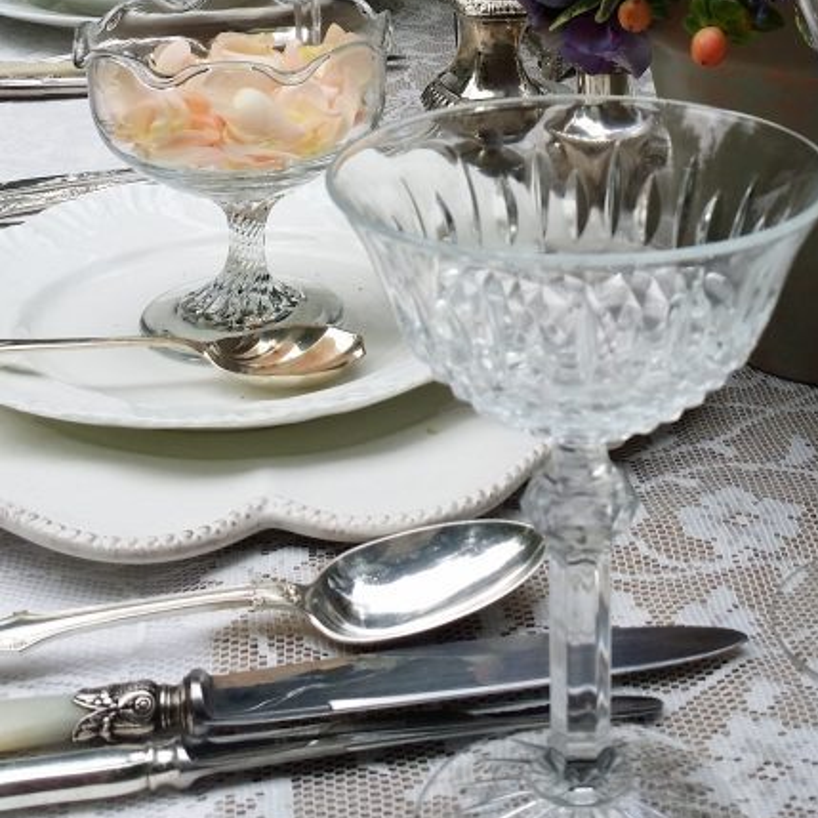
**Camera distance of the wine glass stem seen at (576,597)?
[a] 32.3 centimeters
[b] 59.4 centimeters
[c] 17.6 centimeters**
b

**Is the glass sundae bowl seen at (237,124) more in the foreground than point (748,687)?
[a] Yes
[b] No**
b

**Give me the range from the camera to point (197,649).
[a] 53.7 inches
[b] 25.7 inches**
b

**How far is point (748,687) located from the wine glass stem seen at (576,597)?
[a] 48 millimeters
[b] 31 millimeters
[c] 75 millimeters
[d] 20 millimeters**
c

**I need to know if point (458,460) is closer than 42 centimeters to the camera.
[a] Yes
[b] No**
b

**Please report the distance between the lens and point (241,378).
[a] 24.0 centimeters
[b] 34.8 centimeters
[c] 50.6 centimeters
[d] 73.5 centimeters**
d

